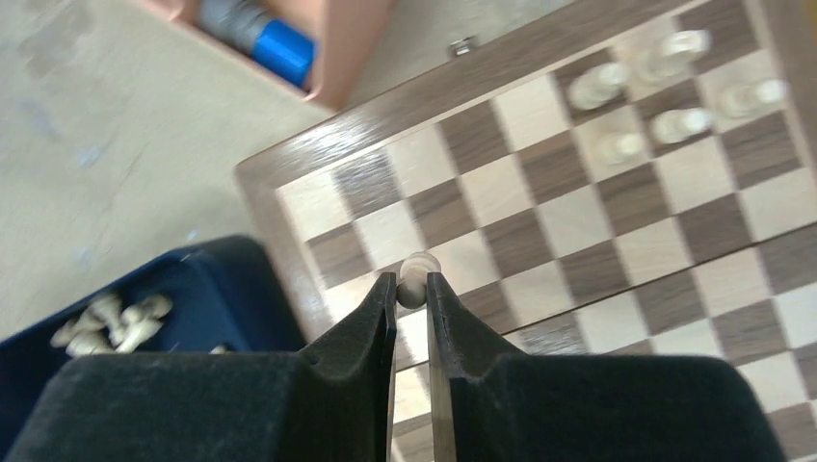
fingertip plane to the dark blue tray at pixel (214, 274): 3.5 cm.
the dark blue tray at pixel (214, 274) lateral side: Left.
